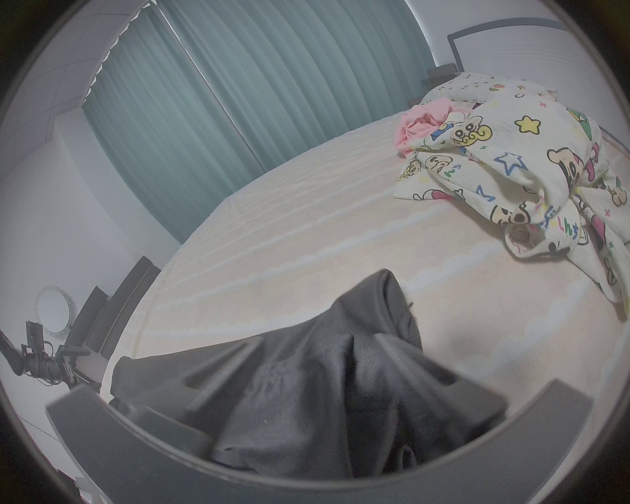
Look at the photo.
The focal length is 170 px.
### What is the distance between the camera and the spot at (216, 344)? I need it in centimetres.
17.6 centimetres.

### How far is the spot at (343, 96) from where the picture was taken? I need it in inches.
39.5 inches.

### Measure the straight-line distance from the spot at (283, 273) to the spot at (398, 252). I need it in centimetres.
13.7 centimetres.

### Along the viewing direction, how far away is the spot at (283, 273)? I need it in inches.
8.4 inches.

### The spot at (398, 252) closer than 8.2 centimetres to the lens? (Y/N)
N.

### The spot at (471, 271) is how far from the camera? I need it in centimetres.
10.5 centimetres.

